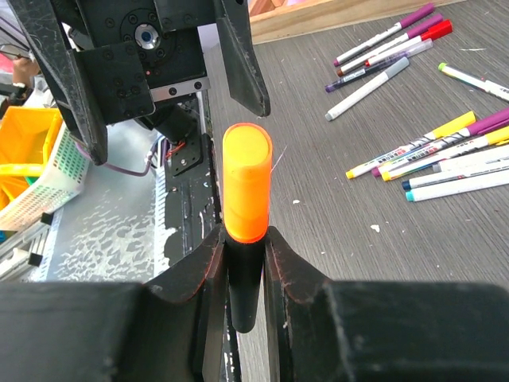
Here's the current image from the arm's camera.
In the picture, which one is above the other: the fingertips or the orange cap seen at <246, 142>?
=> The orange cap seen at <246, 142>.
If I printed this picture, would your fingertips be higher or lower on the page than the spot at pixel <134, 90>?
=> Lower.
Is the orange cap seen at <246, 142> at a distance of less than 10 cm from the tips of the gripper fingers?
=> Yep.
